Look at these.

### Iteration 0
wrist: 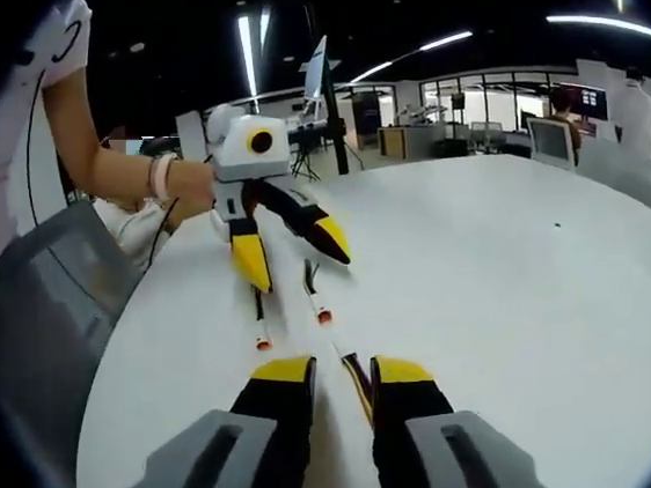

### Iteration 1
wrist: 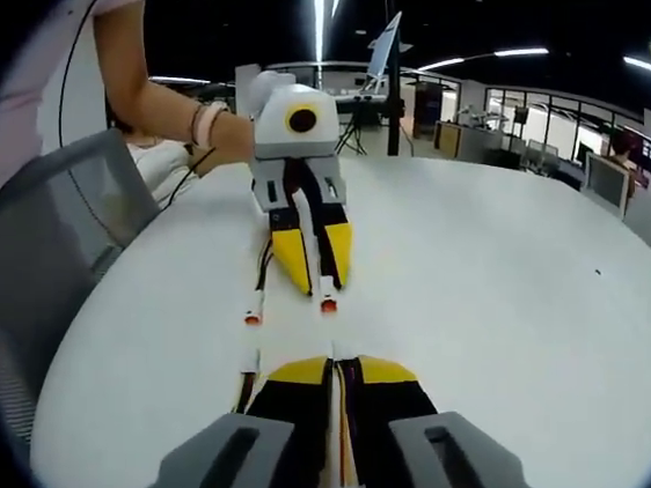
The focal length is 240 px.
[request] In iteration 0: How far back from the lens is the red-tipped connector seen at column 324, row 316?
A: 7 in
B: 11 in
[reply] A: 7 in
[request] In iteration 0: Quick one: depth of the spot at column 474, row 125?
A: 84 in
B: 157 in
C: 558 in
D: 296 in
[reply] B: 157 in
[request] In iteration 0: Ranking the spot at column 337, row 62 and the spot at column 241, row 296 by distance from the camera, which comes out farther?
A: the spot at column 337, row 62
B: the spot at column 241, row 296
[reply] A: the spot at column 337, row 62
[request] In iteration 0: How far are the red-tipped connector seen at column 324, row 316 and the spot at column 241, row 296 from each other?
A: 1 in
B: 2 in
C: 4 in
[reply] C: 4 in
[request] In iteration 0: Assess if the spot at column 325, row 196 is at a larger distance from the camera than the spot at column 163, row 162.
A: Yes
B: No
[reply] A: Yes
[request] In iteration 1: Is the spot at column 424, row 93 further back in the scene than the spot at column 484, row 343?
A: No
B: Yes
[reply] B: Yes
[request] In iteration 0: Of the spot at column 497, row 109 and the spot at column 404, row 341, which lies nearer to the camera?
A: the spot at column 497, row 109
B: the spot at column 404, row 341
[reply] B: the spot at column 404, row 341
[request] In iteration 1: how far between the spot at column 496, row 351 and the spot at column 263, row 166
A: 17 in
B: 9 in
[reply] B: 9 in
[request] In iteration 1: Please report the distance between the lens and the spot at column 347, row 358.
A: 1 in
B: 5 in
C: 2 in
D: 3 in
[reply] B: 5 in
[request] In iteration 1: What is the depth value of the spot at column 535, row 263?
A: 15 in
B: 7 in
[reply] B: 7 in
